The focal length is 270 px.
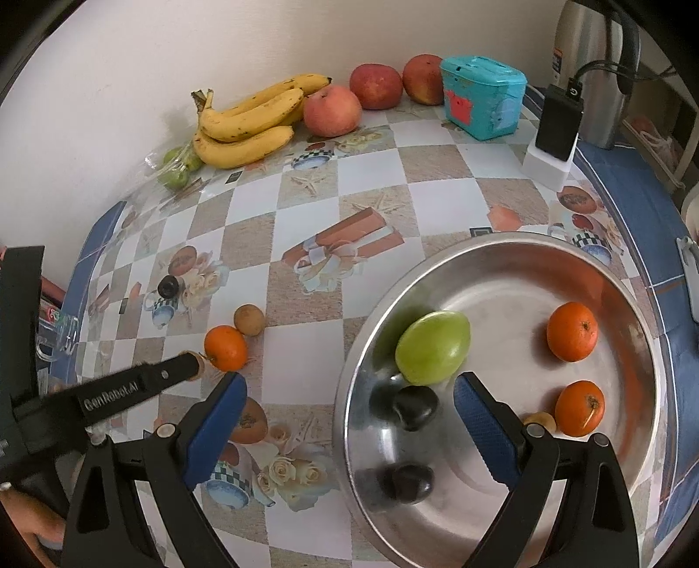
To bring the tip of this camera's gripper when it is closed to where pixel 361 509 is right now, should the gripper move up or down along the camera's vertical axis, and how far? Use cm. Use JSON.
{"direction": "down", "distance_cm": 7.9}

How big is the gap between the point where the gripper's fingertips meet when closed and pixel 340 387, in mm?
23

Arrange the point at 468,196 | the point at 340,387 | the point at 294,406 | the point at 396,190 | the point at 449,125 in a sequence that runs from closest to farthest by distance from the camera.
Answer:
the point at 340,387, the point at 294,406, the point at 468,196, the point at 396,190, the point at 449,125

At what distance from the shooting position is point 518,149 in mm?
223

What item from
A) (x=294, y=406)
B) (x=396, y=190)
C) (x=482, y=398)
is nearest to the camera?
(x=482, y=398)

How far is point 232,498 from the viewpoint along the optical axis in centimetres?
15.9

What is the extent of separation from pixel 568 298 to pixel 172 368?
0.942 ft

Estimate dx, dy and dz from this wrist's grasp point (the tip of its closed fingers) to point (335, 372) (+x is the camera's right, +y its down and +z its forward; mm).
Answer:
(-10, 14, 55)

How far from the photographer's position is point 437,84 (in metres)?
0.25

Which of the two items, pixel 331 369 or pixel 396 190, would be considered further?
pixel 396 190

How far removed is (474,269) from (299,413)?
158 millimetres

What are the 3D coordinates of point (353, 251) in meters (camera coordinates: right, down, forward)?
(0.004, -0.040, 0.218)

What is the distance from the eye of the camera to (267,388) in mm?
192

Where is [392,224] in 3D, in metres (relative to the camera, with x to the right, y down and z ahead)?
(0.038, -0.064, 0.218)

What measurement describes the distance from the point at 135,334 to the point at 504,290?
15.52 inches

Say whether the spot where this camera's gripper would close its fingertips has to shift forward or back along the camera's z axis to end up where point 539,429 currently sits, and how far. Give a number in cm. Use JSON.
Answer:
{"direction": "back", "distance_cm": 6.5}

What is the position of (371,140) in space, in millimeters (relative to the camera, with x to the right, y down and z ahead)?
(27, -188, 273)

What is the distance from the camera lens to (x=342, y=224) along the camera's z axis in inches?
9.11

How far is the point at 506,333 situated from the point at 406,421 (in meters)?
0.09

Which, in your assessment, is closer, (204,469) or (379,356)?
(204,469)

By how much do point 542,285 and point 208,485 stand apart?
0.31 m

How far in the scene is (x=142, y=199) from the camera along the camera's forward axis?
37.8 centimetres

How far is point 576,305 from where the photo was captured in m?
0.13

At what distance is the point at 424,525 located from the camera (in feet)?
0.40

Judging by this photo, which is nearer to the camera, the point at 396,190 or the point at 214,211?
the point at 396,190

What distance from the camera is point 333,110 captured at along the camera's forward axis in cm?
25.2

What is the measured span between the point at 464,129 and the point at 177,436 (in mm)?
358
